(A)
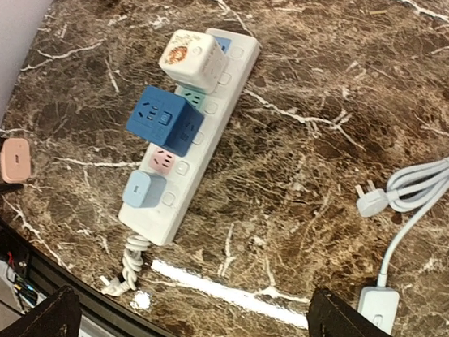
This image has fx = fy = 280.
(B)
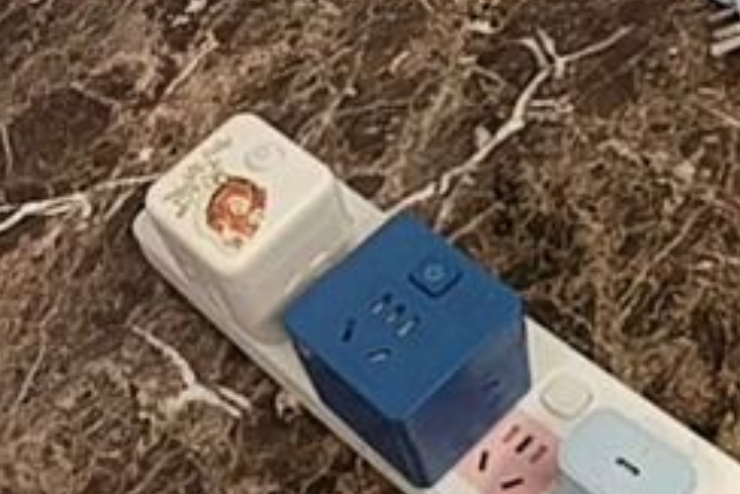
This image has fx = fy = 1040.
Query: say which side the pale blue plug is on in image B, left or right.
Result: Right
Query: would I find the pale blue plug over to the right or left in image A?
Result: Left
